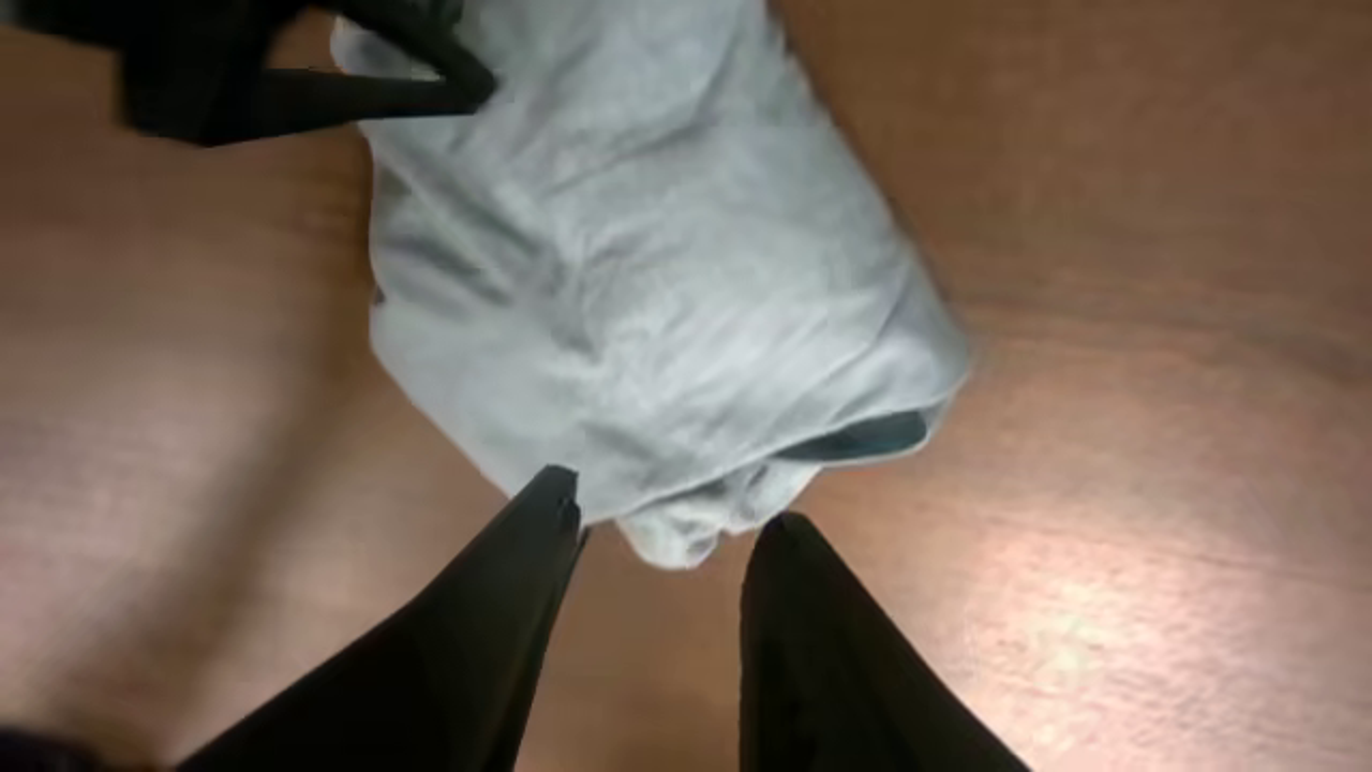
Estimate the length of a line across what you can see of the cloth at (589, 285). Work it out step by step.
True size: about 19.0 cm
Endpoints: (410, 395), (839, 135)
Size in pixels = sqrt((839 - 410)^2 + (395 - 135)^2) = 502 px
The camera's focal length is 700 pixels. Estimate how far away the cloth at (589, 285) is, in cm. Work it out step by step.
Distance = focal length * true size / size in pixels = 700 * 19.0 / 502 = 26.5 cm
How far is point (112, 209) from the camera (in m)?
0.312
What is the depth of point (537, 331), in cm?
25.4
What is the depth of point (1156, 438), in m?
0.246
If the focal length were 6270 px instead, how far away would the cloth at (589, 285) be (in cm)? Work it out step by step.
Distance = focal length * true size / size in pixels = 6270 * 19.0 / 502 = 237.3 cm
